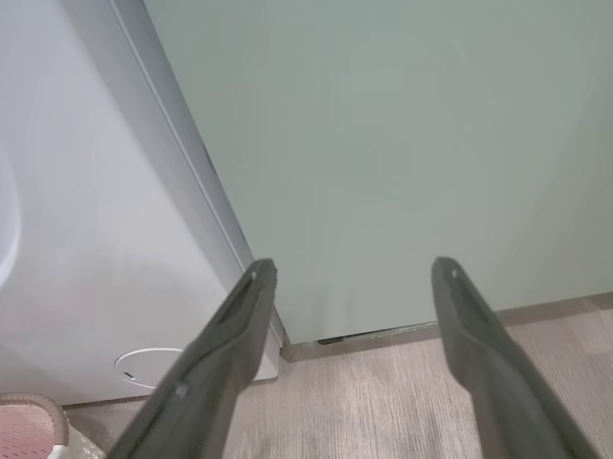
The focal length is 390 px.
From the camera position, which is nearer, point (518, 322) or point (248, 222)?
point (248, 222)

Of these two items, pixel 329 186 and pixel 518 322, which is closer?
pixel 329 186

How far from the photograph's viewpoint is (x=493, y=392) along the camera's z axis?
66 mm

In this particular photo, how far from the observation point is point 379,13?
22.7cm

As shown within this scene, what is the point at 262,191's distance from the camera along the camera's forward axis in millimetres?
315

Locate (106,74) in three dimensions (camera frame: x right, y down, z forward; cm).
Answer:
(-11.5, -9.0, 24.2)

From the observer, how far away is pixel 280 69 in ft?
0.819

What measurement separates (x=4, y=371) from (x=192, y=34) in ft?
1.509

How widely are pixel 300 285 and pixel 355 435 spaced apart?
0.735 feet

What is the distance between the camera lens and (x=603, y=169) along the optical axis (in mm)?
310

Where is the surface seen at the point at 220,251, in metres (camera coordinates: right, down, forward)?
(-0.074, 0.020, 0.357)

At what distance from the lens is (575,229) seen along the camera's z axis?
14.15 inches

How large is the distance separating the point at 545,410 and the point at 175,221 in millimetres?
295

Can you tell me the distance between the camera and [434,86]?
25.8 cm

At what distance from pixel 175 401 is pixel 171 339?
40.1 centimetres

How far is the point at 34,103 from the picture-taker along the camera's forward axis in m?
0.248

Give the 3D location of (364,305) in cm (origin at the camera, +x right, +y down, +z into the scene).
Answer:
(6.5, 8.6, 43.2)

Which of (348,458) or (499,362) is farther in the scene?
(348,458)

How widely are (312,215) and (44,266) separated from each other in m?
0.227

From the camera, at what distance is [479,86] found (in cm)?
25.8

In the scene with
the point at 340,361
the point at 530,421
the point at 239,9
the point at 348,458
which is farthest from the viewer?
the point at 340,361

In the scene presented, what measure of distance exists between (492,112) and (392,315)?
0.857ft

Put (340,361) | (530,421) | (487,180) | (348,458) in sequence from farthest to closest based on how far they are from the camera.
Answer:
1. (340,361)
2. (348,458)
3. (487,180)
4. (530,421)
